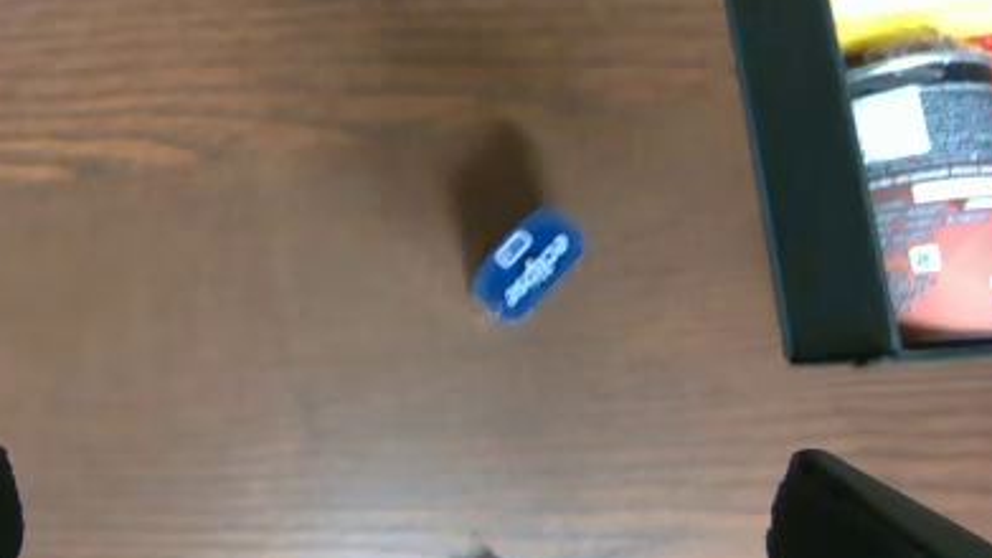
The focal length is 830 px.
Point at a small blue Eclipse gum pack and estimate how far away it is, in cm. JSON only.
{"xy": [541, 249], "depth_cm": 27.3}
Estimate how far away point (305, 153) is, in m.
0.371
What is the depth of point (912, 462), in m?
0.321
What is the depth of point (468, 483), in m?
0.335
